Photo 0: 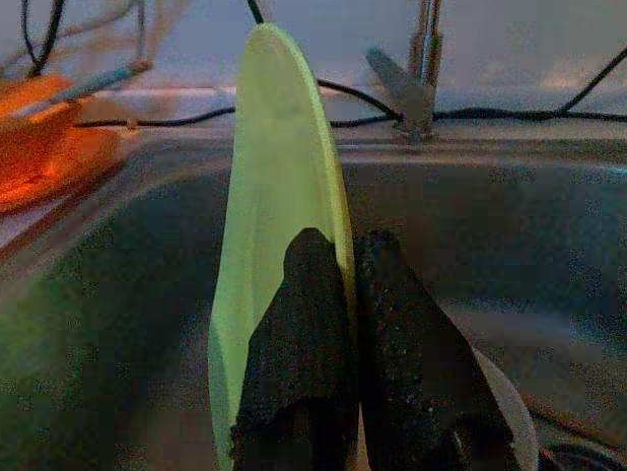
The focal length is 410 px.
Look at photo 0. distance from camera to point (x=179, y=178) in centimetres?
33.7 cm
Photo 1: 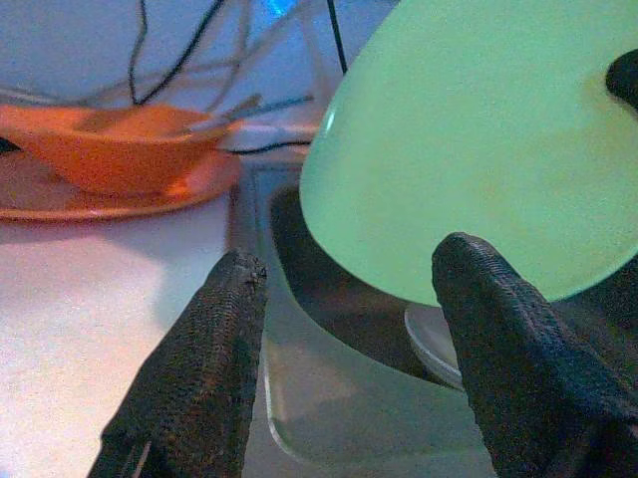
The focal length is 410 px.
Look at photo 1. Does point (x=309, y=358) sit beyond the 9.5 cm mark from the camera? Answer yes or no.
Yes
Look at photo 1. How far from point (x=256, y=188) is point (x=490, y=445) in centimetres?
35.4 cm
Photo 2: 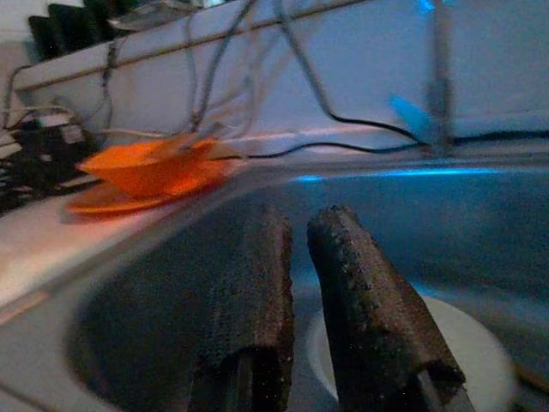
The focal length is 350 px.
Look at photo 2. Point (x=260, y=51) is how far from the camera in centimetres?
50.0 cm
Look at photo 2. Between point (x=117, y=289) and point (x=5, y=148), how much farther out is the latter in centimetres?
39.0 cm
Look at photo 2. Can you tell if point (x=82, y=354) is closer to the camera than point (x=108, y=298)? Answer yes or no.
Yes
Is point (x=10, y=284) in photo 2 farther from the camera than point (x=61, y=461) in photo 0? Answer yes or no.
Yes
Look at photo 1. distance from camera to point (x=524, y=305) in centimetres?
7.0 cm
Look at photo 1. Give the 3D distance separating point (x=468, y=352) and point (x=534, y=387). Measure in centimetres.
2.2 cm
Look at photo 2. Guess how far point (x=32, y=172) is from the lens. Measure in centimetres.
66.2 cm
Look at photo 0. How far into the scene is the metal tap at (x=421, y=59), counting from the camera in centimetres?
34.8 cm
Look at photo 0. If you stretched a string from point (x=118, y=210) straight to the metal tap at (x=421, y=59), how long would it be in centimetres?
27.5 cm
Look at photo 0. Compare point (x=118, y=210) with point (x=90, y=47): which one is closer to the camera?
Point (x=118, y=210)
